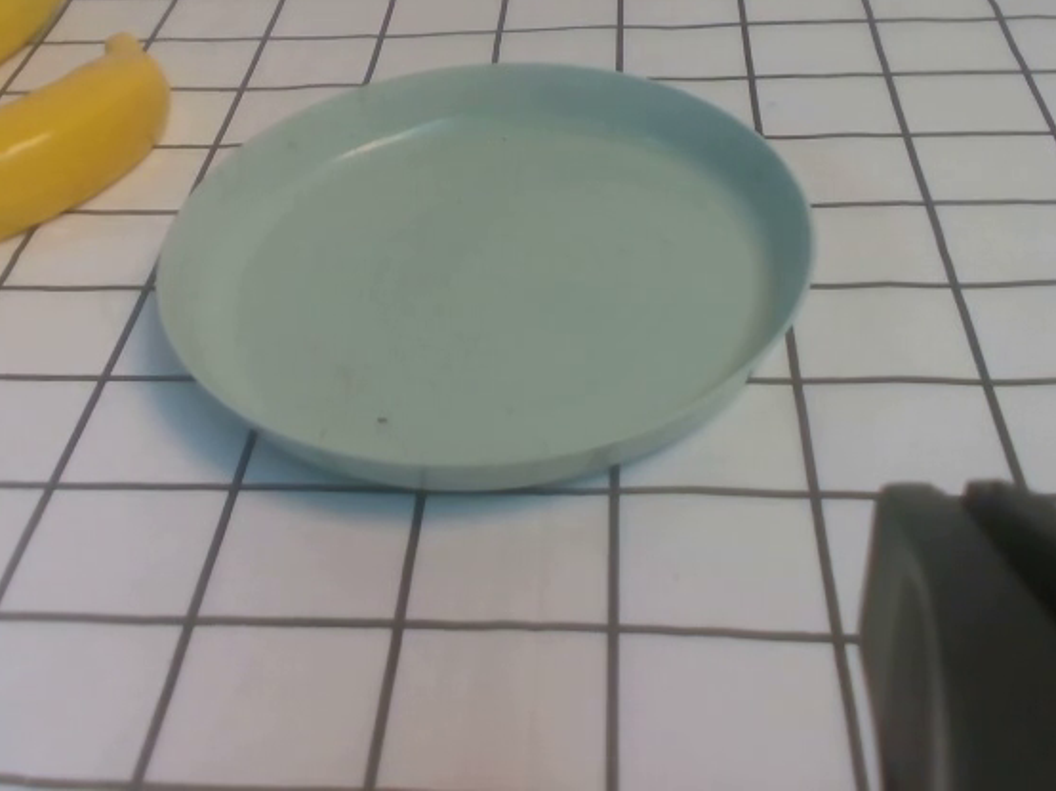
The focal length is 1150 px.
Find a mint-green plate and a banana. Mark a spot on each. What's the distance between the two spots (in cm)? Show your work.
Mint-green plate: pixel (467, 277), depth ≈ 36.9 cm
Banana: pixel (4, 170), depth ≈ 38.7 cm
Offset in the image plane ≈ 15.8 cm
Depth offset = 38.7 − 36.9 = 1.8 cm
Straight-line distance = √(offset in the image plane² + depth offset²) = √(15.8² + 1.8²) = 15.9 cm
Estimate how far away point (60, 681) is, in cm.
27.5
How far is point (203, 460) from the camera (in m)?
0.324
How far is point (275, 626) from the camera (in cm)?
28.1
